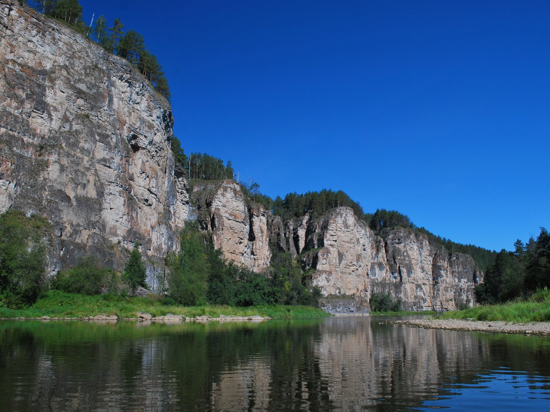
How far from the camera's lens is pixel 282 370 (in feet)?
43.7

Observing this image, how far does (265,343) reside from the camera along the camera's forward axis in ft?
71.3

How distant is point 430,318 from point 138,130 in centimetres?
5002

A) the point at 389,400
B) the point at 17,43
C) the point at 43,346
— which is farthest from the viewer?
the point at 17,43

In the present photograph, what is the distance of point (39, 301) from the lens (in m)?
38.4

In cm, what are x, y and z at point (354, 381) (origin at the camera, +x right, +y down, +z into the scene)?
(219, 484, 1165)

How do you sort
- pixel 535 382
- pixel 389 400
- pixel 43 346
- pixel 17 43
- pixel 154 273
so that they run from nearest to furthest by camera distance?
pixel 389 400, pixel 535 382, pixel 43 346, pixel 17 43, pixel 154 273

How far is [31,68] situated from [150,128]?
20325 mm

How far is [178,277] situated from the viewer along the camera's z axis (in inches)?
2183

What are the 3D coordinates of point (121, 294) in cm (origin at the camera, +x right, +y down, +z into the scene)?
(-1716, 984, 4627)

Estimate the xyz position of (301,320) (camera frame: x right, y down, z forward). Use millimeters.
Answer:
(3643, 15985, 58607)

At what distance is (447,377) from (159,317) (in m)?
35.6

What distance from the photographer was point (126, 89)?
6364 centimetres

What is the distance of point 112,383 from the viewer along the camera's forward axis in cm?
1040

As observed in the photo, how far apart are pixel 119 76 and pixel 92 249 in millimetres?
27607

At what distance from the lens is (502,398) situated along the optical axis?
9432mm

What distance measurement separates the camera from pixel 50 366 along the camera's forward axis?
490 inches

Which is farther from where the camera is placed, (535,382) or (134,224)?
(134,224)

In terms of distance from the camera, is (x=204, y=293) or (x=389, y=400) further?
(x=204, y=293)

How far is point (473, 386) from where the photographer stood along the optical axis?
10.8 metres

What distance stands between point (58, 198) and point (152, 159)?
21.1m

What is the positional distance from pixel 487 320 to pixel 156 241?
46.2 meters

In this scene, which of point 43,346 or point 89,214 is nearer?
point 43,346
